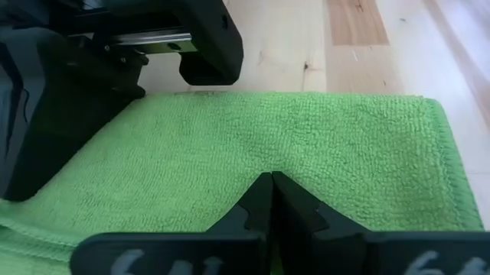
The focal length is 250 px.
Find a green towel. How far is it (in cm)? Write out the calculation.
Position in the image: (306, 160)
Edges: (37, 192), (455, 147)
Apparent size = sqrt((455 - 37)^2 + (192 - 147)^2) = 420 px
True size: about 19.3 cm
Distance from the camera = focal length * true size / apparent size = 250 * 19.3 / 420 = 11.5 cm
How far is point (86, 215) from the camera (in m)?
0.112
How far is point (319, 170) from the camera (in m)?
0.109
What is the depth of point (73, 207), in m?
0.115
